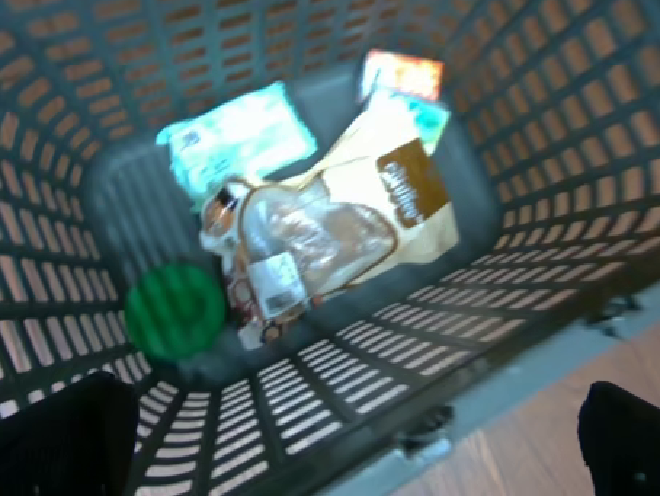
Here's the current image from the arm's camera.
Measuring x from the photo's centre, increasing to the right, is the basket at (x=570, y=191)'s horizontal error positive or negative?
positive
Where would the basket at (x=570, y=191) land, bottom or top, once the image is given a quarter-turn clockwise?
bottom
